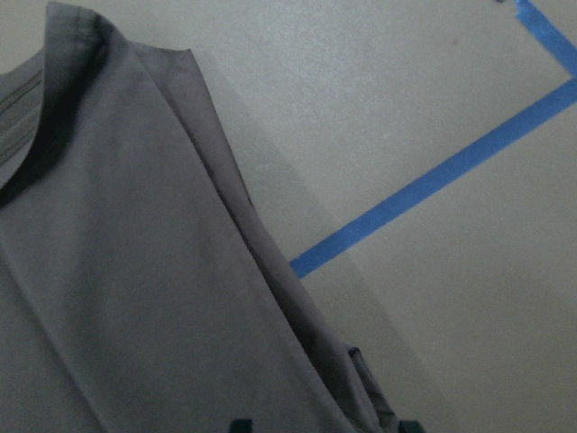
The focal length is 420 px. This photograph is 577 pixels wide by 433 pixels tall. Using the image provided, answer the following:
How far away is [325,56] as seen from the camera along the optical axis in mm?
221

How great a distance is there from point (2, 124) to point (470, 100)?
0.894ft

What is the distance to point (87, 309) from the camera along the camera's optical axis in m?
0.221

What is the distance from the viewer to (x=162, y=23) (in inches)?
9.78

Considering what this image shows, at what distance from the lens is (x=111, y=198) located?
23.1 centimetres

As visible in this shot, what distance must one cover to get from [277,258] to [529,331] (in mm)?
114

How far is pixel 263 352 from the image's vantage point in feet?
0.637

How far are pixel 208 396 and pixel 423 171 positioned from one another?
0.482 ft

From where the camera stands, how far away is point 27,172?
24.5cm

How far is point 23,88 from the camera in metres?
0.260

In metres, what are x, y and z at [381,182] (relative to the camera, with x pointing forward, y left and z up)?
(0.201, -0.044, 0.016)

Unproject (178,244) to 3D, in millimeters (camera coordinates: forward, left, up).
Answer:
(216, 58, -15)

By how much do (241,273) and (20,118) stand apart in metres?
0.177

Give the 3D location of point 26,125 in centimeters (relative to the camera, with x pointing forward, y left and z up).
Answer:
(25.5, 16.1, 5.5)

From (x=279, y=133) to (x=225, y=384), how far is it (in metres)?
0.127

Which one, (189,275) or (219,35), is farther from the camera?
(219,35)

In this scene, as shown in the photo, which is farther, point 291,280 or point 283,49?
point 283,49

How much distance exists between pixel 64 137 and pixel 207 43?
0.099m

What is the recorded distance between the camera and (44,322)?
225 millimetres

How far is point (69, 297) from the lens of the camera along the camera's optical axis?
22.5cm

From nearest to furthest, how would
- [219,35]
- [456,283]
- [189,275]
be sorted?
[456,283] → [189,275] → [219,35]

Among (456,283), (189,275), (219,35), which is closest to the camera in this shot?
(456,283)

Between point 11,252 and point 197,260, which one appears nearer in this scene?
point 197,260
